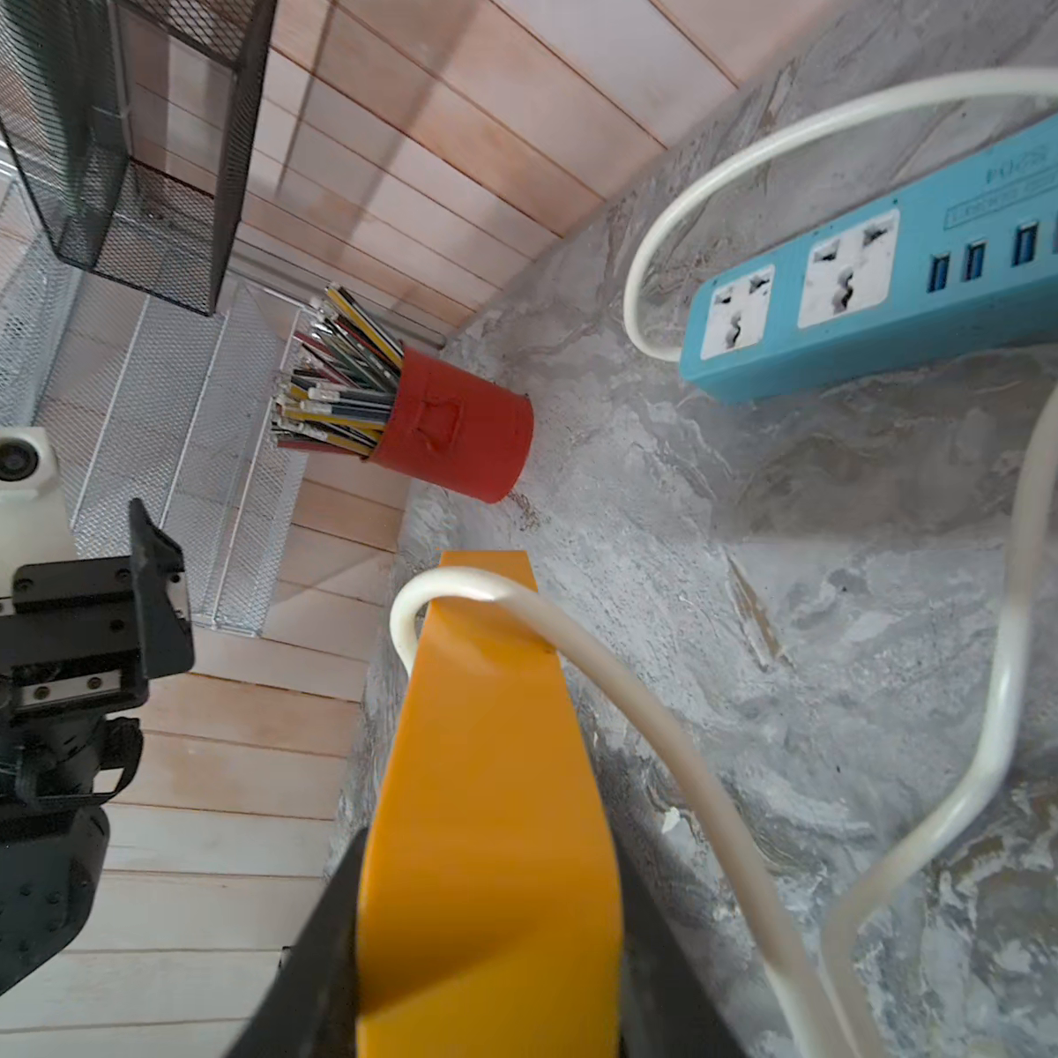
Quick one: is the red pencil cup under 0.2m wide?
=> yes
Given the blue power strip and the red pencil cup, return the one farther from the camera.
=> the red pencil cup
